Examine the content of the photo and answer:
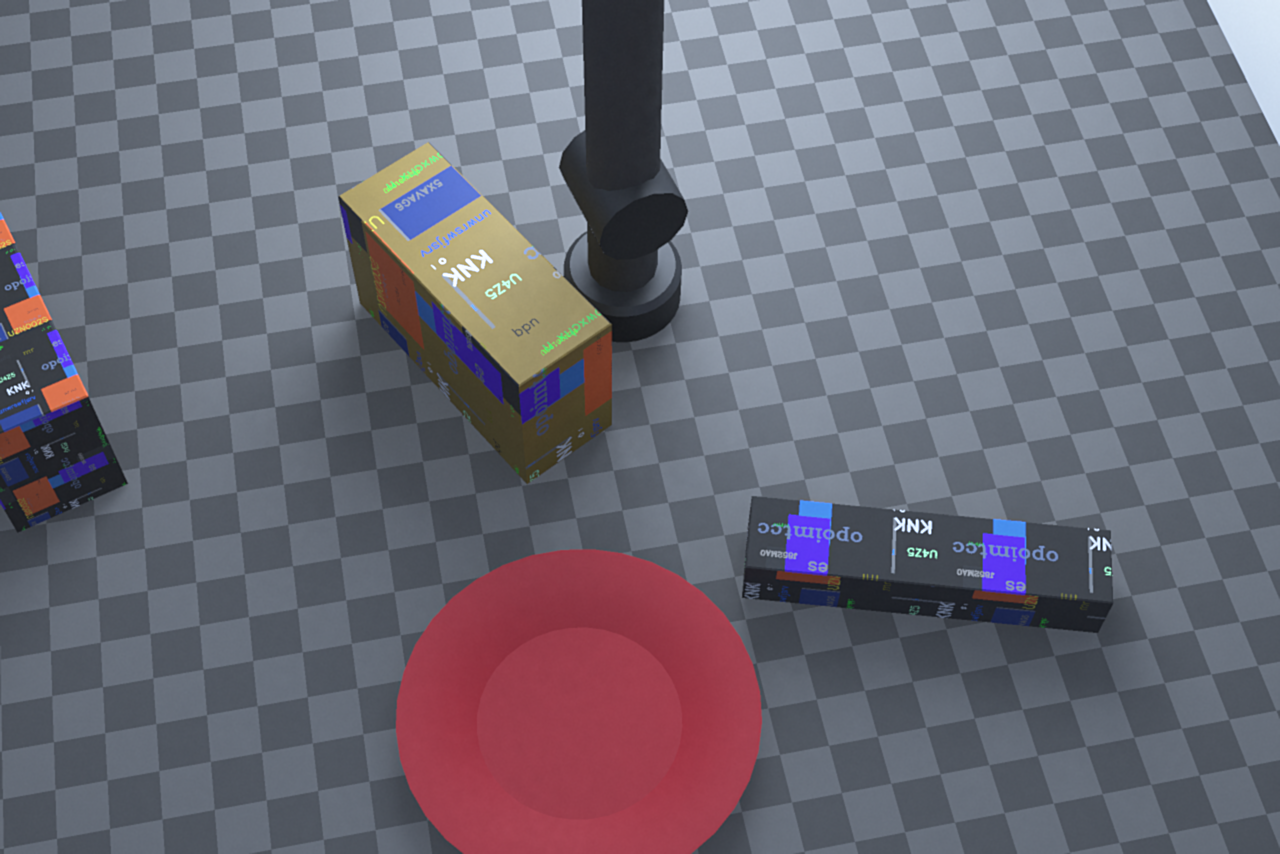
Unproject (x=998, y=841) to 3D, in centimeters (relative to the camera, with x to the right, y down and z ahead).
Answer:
(18.5, 21.4, 94.1)

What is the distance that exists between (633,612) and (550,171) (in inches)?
12.67

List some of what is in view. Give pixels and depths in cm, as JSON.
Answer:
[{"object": "box", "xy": [928, 564], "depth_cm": 98.2}]

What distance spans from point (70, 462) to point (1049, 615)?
54.1cm

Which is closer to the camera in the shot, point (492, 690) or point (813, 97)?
point (492, 690)

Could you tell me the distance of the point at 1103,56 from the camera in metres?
1.229

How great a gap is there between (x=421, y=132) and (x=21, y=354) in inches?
12.60

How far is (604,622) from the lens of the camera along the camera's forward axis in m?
0.998

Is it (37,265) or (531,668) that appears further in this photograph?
(37,265)

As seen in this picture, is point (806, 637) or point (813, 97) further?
point (813, 97)

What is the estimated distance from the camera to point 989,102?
3.956 feet

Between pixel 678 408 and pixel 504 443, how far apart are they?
0.358ft

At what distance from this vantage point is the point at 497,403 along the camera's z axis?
3.303 feet

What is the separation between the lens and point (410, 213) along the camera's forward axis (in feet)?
3.347

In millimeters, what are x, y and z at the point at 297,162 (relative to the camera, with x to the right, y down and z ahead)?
(-220, -170, 1173)

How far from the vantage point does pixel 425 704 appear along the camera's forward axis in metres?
0.963

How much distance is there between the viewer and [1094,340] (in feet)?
3.630

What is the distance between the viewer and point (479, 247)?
1008 mm
